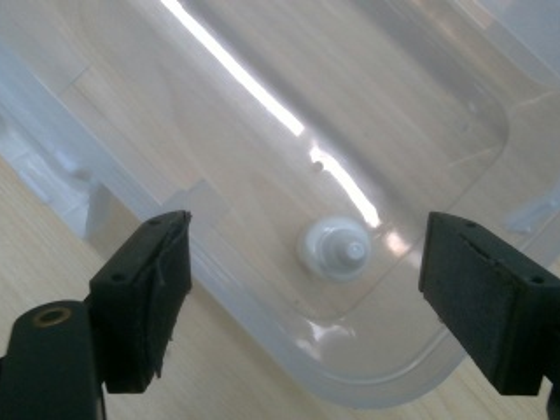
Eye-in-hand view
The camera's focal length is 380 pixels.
distant one of point <139, 207>, point <284, 163> ... Point <284, 163>
point <352, 118> to point <345, 104> straight line ... 10 millimetres
point <296, 158> range from camera ... 226 millimetres
Distance (point <284, 163>, point <198, 109>) ... 61 millimetres
point <352, 118> depth from viewpoint ... 229 millimetres
